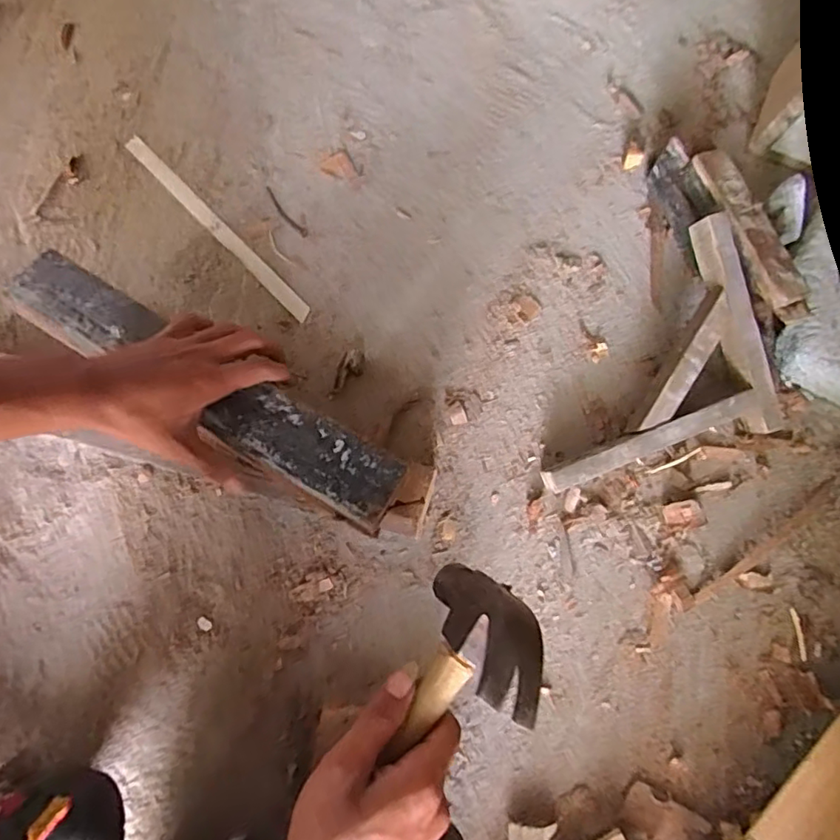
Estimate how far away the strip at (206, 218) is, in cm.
58.1
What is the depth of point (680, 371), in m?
0.478
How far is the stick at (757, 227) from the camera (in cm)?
51.0
